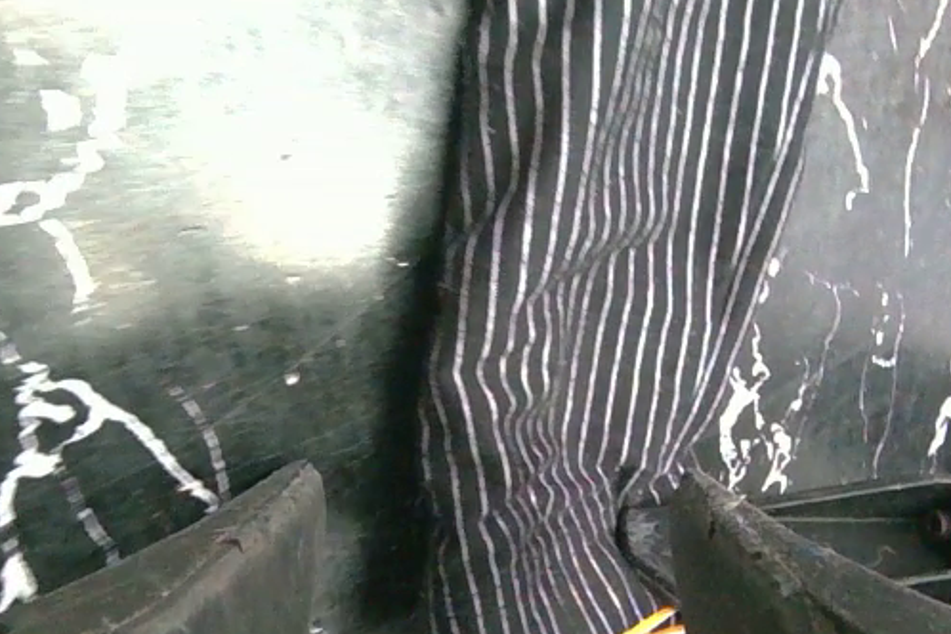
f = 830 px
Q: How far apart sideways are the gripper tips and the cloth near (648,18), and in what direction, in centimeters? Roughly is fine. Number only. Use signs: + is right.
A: 3
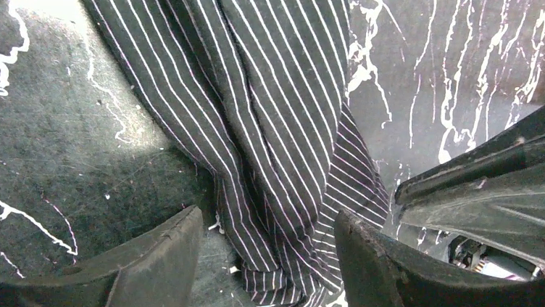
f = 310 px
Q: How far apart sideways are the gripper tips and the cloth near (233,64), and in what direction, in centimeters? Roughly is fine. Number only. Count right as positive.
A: -1
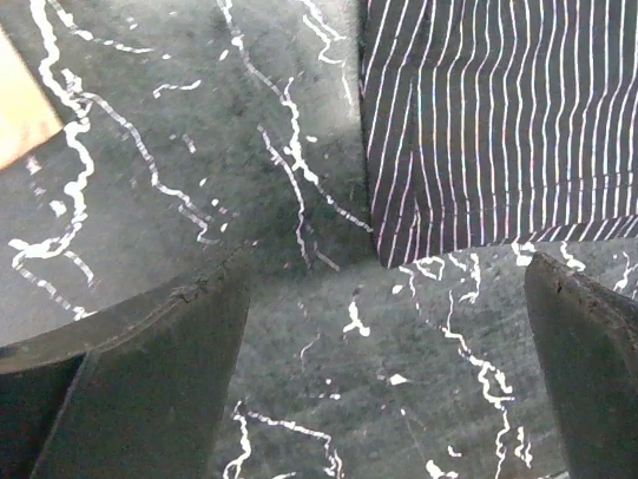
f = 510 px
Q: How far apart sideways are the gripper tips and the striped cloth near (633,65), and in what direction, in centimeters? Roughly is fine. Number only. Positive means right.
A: 9
